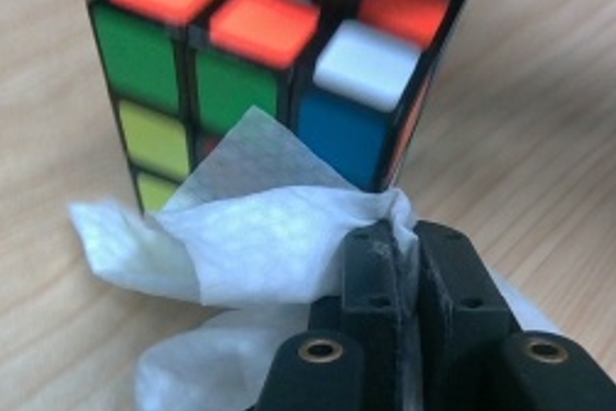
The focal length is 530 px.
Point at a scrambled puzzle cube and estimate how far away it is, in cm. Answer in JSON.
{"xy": [221, 42], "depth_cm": 8.7}
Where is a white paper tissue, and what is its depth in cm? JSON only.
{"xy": [235, 248], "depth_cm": 9.2}
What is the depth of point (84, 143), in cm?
13.9
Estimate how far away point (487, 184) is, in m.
0.16
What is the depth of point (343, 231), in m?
0.10
